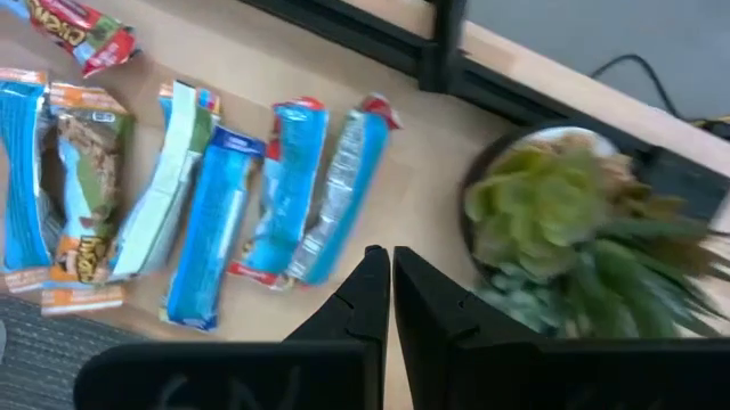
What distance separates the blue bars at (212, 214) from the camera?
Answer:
That's 22.6cm.
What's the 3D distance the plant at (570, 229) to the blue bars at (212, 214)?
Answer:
roughly 19.8cm
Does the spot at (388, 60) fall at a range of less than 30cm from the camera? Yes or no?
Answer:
yes
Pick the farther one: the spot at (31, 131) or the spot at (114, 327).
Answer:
The spot at (114, 327), I'd say.
